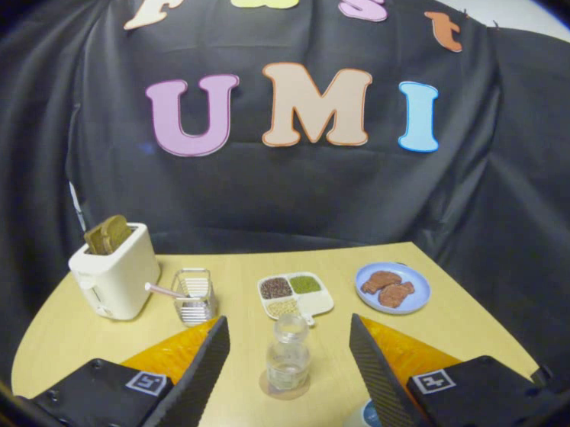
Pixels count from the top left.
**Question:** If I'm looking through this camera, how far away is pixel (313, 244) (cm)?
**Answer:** Approx. 85.1 centimetres.

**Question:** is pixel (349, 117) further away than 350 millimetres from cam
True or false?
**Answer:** True.

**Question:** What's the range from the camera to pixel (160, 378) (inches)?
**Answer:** Approx. 2.4 inches.

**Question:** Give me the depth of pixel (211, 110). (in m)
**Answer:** Approx. 0.657 metres.

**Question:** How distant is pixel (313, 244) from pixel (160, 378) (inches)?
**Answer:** Approx. 31.7 inches.

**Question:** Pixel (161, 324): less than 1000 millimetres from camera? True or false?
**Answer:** True.

